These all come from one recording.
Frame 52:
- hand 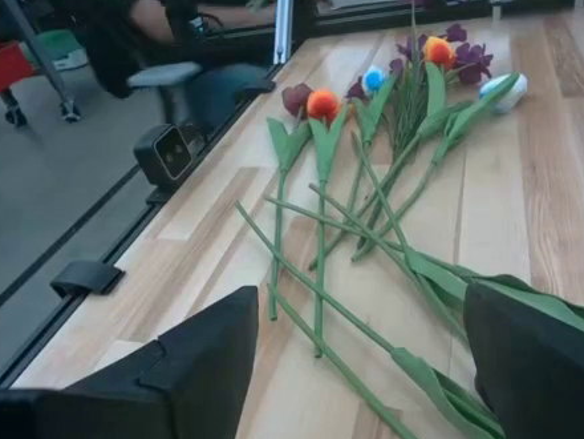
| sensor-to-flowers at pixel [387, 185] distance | 35.9 cm |
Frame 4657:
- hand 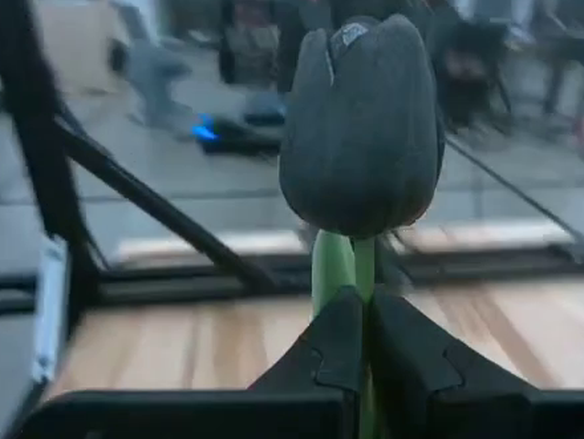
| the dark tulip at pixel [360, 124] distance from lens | 9.3 cm |
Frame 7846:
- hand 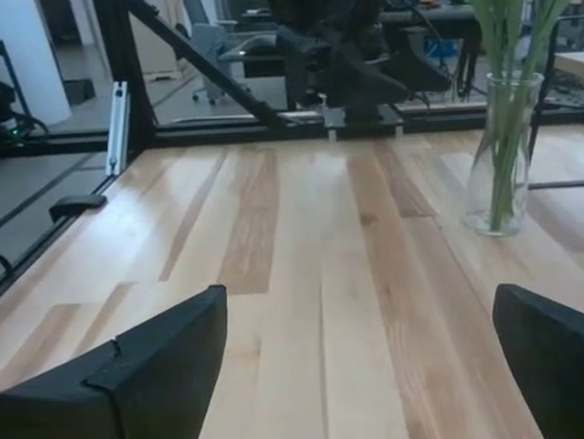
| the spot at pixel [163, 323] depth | 8.3 cm |
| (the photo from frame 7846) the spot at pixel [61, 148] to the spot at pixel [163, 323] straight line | 74.9 cm |
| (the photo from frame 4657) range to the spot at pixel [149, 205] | 49.9 cm |
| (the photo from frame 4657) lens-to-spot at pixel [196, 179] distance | 315.4 cm |
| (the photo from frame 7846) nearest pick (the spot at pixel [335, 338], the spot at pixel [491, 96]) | the spot at pixel [335, 338] |
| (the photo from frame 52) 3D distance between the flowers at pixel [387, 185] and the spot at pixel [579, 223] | 14.4 cm |
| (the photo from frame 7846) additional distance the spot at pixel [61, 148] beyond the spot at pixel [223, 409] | 47.3 cm |
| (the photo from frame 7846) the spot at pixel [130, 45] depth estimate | 64.8 cm |
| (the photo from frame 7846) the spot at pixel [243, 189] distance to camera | 54.6 cm |
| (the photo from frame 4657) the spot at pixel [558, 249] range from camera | 64.9 cm |
